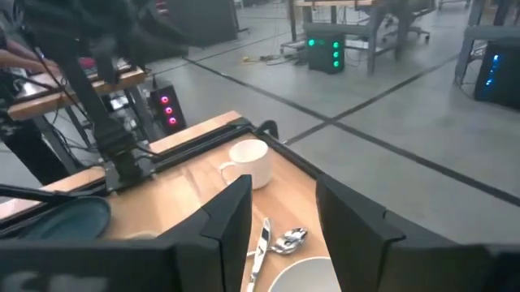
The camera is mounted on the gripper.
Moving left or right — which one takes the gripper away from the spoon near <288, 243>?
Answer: left
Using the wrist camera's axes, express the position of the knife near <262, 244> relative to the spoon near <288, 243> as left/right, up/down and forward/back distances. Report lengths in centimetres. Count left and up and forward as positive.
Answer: (4.4, -0.7, 1.5)
